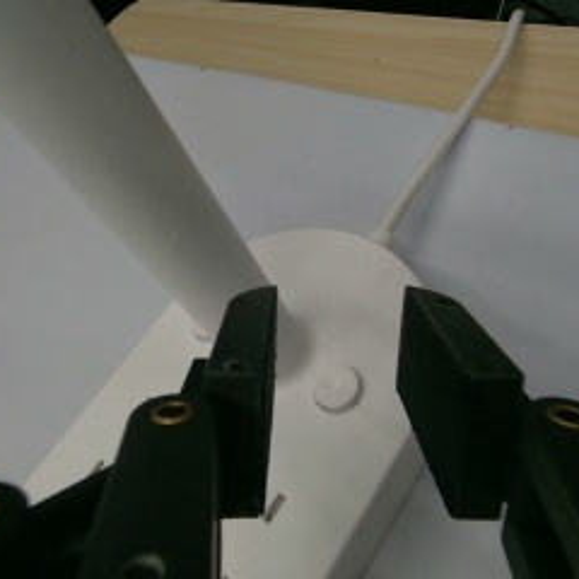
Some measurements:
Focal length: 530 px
The distance between the lens and the round button is 14.8 cm.
In reality, the round button is 1.3 cm wide.
From the look of it, the white stem is 8.6 cm from the camera.
